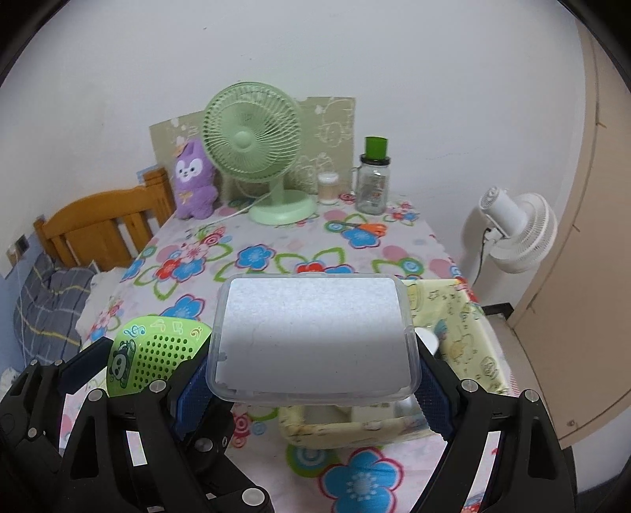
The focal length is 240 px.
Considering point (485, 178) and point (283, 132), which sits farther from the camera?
point (485, 178)

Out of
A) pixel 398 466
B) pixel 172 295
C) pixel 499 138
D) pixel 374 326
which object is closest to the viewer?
pixel 374 326

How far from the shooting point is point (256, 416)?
236mm

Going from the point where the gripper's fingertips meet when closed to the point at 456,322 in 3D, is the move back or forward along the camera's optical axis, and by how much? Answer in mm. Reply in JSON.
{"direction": "forward", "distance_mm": 113}

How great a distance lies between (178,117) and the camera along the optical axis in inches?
20.17

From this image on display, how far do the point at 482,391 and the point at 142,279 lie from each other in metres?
0.552

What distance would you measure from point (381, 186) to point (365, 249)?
0.586ft

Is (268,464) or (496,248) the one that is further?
(496,248)

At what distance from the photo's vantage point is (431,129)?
1.843 ft

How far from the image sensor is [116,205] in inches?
24.31

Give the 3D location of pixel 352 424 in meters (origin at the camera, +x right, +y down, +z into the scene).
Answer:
(0.027, 0.109, 0.147)

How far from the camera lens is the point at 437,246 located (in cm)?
47.6

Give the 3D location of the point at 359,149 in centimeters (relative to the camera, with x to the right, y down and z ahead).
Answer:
(12.9, -33.9, 61.5)

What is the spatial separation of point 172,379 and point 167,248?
538mm

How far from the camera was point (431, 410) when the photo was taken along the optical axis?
71 millimetres

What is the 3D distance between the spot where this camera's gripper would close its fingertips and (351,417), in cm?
13.0

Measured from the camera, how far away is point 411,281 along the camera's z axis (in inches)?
10.09

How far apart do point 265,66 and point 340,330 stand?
666mm

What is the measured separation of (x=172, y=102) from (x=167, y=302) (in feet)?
1.838

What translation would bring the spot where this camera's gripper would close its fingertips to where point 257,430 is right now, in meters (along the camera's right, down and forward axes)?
(-0.064, 0.142, 0.094)

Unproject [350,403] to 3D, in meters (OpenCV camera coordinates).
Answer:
(0.014, 0.050, 0.082)

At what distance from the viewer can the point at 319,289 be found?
0.104 metres

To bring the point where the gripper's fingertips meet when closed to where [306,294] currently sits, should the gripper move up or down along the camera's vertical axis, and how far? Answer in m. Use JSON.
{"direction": "up", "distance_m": 0.026}

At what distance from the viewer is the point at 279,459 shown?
19.7 cm

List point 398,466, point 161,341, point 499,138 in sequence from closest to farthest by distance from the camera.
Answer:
point 161,341
point 398,466
point 499,138

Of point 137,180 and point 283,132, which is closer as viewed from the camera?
point 283,132

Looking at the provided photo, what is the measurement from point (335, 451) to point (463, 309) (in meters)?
0.209
